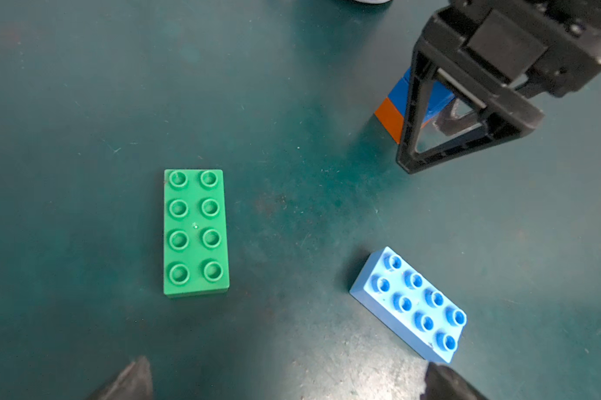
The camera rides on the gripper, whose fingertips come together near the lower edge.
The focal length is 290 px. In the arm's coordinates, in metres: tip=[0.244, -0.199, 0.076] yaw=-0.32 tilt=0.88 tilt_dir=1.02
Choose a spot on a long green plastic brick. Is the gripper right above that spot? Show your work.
Long green plastic brick: at (195, 196)
Going straight down, the gripper lands at: (256, 368)
Offset right in the image: about -0.040 m
Offset up in the image: about 0.082 m
Image right, in the arm's axes = (cos(yaw), sin(yaw)) = (cos(-0.32), sin(-0.32)) = (0.949, -0.315)
Image up, in the arm's axes = (-sin(yaw), cos(yaw)) = (0.315, 0.949)
Move = offset right * image right + offset up * image up = -0.040 * (0.949, -0.315) + 0.082 * (0.315, 0.949) = (-0.012, 0.090) m
Goal = tip + move = (0.244, -0.199) + (-0.012, 0.090) = (0.232, -0.109) m
Length of the move = sqrt((-0.012)^2 + 0.090^2) = 0.091 m
Lined up (within 0.02 m)? 0.091 >= 0.02, so no
